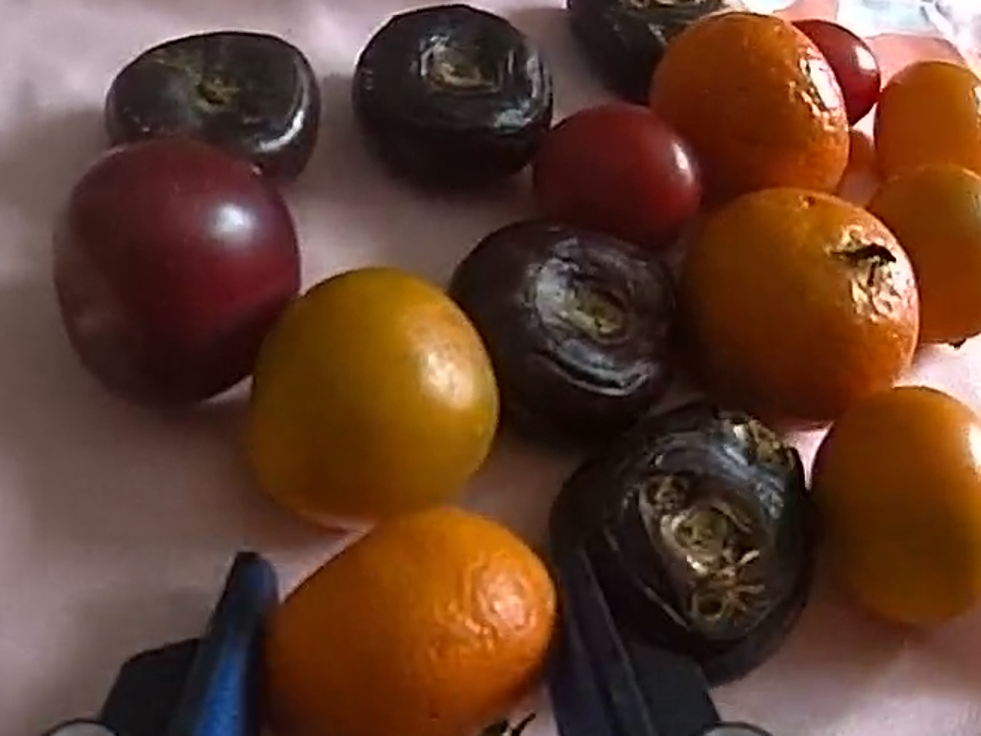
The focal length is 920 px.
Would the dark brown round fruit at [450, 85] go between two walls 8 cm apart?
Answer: yes
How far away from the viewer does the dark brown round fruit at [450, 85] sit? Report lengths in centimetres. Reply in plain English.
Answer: Measured from the camera, the dark brown round fruit at [450, 85] is 17.3 cm away.
